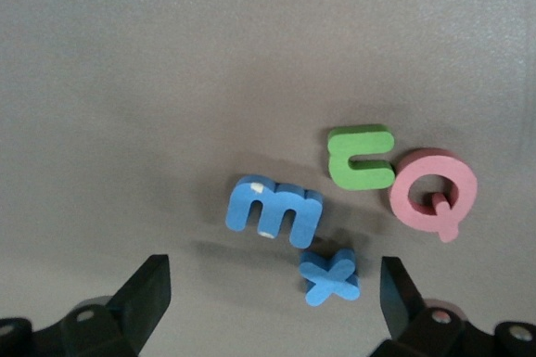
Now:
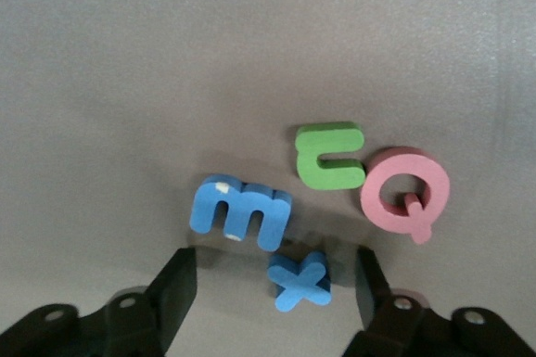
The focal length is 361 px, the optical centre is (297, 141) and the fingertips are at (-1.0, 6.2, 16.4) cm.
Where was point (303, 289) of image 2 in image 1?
[333, 285]
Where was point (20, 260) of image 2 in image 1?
[65, 254]
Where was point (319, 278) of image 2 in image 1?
[348, 274]
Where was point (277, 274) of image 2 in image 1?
[308, 270]
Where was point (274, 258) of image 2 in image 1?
[304, 254]
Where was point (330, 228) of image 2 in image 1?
[359, 226]
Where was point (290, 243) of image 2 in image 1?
[320, 240]
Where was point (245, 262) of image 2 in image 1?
[276, 258]
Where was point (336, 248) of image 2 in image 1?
[364, 245]
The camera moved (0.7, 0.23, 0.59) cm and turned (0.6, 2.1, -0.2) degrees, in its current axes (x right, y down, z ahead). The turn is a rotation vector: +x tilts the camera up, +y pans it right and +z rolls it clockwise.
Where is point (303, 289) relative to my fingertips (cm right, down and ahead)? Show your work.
In image 1: (333, 285)
Lens distortion: small
Without the rotation = (333, 285) rotated by (-0.6, -2.1, 0.2) degrees = (319, 289)
Disparity in x = 319 - 303 = 16 px
Pixels from centre = 319 - 297 = 22 px
Depth = (focal length * move right - pixels from centre * move ahead) / disparity = (361 * 0.7 - 22 * 0.59) / 16 = (252.7 - 12.98) / 16 = 239.72 / 16 = 15.0 cm
Right of the camera = (x - centre x) * depth / focal length = (303 - 297) * 15.0 / 361 = 0.2 cm
Down from the camera = (y - centre y) * depth / focal length = (289 - 141) * 15.0 / 361 = 6.1 cm
From the fingertips = (right, down, depth) - fingertips = (0.2, 6.1, 15.0) - (-1.0, 6.2, 16.4) = (1.2, -0.1, -1.4) cm
Between the fingers? yes
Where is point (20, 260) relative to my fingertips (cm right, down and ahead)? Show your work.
In image 1: (65, 254)
Lens distortion: small
Without the rotation = (65, 254) rotated by (-0.6, -2.1, 0.2) degrees = (45, 260)
Disparity in x = 45 - 20 = 25 px
Pixels from centre = 45 - 297 = -252 px
Depth = (focal length * move right - pixels from centre * move ahead) / disparity = (361 * 0.7 - (-252) * 0.59) / 25 = (252.7 - (-148.68)) / 25 = 401.38 / 25 = 16.1 cm
Right of the camera ≈ -12.5 cm
Down from the camera ≈ 5.4 cm
From the fingertips = (right, down, depth) - fingertips = (-12.5, 5.4, 16.1) - (-1.0, 6.2, 16.4) = (-11.5, -0.8, -0.3) cm
Between the fingers? no
